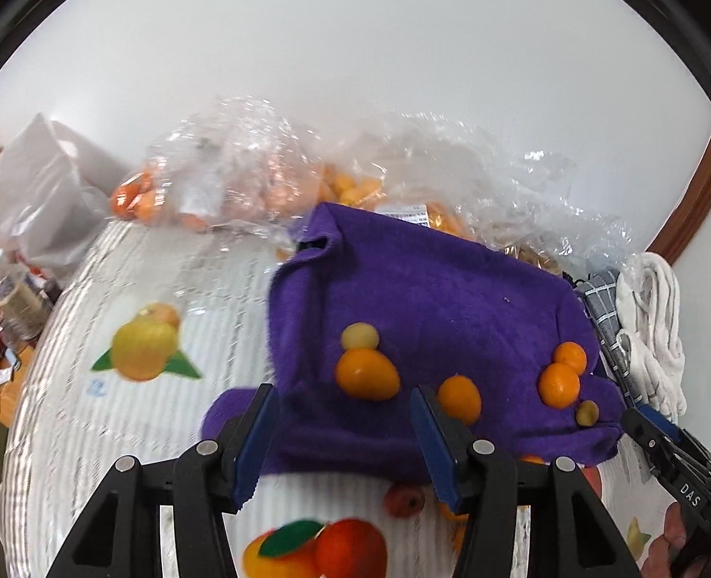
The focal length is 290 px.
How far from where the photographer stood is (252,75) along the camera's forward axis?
0.257 meters

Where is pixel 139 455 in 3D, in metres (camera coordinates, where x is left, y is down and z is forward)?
(0.128, 0.095, 0.118)

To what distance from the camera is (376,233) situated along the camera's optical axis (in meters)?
0.273

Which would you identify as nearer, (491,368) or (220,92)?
(491,368)

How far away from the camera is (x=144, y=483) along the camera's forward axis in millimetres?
52

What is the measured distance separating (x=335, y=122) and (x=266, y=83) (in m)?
0.095

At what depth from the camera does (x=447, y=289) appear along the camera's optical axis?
27.9 centimetres

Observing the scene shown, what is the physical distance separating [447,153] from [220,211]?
0.244 meters

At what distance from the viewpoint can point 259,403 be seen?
92mm

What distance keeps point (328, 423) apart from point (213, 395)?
0.248 ft

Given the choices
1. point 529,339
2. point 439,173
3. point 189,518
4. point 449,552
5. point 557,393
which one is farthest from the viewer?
point 439,173

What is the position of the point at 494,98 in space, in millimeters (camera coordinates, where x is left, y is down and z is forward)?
(-169, -236, 274)

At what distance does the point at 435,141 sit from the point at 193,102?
0.294m

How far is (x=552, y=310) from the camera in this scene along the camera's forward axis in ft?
1.016

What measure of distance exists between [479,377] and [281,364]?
159 millimetres

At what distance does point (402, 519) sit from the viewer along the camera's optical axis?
136 mm

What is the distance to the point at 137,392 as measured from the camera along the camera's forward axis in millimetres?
142

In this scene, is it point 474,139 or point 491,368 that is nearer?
point 491,368

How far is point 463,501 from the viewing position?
0.057 metres

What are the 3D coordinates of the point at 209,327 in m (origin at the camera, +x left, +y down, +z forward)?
(0.104, 0.026, 0.190)

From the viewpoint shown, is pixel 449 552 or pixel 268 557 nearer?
pixel 268 557

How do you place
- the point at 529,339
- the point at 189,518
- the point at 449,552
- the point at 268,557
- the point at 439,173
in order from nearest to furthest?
the point at 189,518, the point at 268,557, the point at 449,552, the point at 529,339, the point at 439,173

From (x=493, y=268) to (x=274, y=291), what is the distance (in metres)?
0.234
